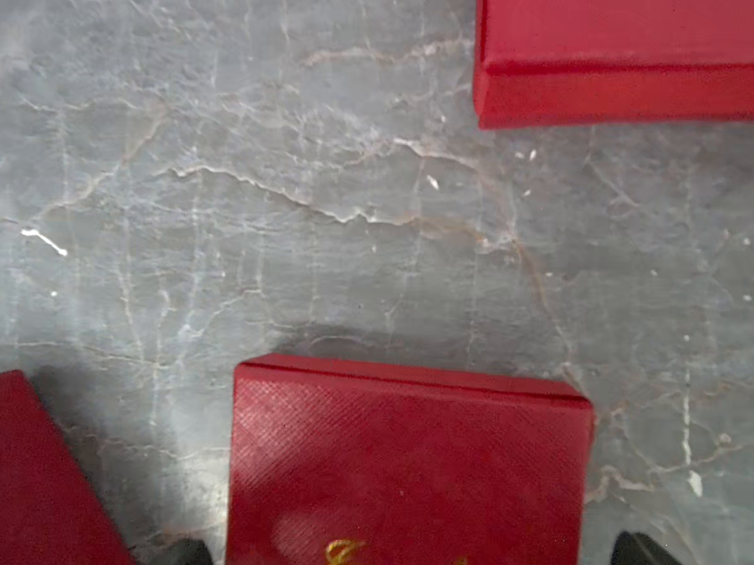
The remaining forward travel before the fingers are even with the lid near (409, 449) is 0.5 inches.
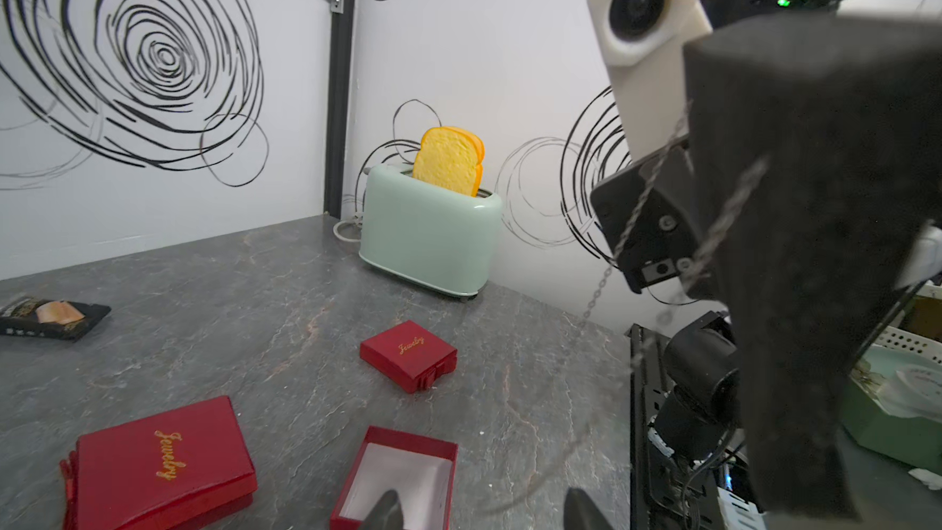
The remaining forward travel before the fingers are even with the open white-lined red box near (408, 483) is 5.8 inches.
